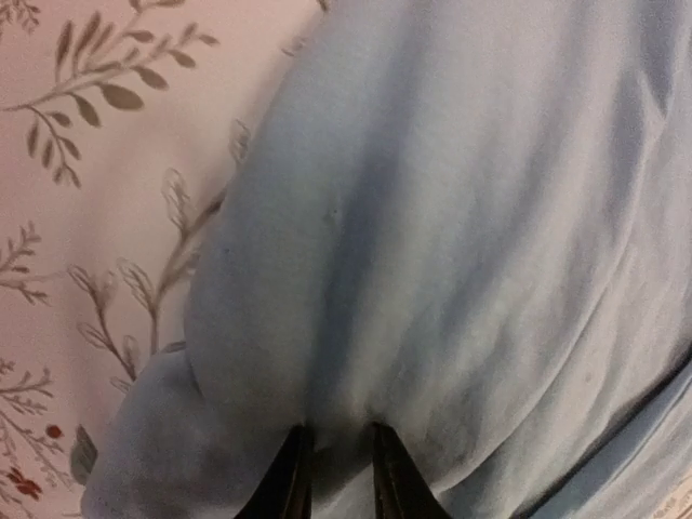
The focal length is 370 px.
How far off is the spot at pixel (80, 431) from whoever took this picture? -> approx. 3.5 inches
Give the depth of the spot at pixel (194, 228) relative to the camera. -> approx. 3.2 inches
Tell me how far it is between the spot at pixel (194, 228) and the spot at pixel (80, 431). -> approx. 3.2 inches
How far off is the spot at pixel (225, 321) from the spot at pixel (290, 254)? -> approx. 0.9 inches
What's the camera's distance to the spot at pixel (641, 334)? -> approx. 3.8 inches
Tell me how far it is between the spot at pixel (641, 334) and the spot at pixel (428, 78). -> approx. 4.3 inches
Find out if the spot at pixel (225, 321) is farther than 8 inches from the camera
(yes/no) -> no
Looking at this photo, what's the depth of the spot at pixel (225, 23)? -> approx. 2.9 inches
